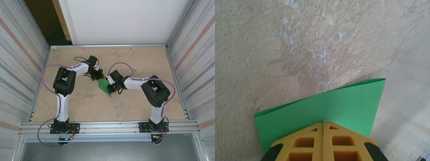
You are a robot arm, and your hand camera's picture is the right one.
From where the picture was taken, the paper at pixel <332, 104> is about 90 mm away.
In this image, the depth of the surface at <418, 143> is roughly 323 mm.
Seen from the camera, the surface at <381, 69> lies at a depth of 110 mm.
